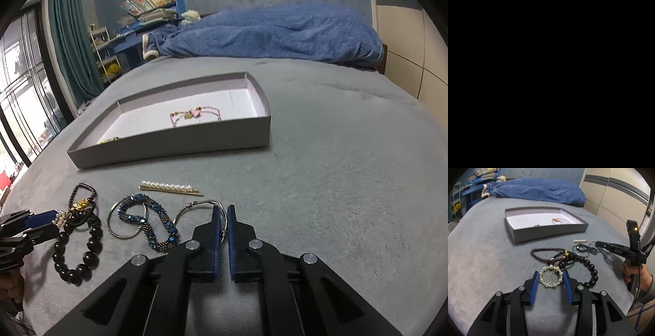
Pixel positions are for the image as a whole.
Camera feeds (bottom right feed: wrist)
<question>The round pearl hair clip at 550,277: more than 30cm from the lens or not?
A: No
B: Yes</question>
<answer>A: No</answer>
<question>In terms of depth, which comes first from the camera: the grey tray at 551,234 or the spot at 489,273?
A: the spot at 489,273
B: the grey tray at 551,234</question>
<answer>A: the spot at 489,273</answer>
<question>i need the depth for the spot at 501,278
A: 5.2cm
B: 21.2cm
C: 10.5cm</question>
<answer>C: 10.5cm</answer>
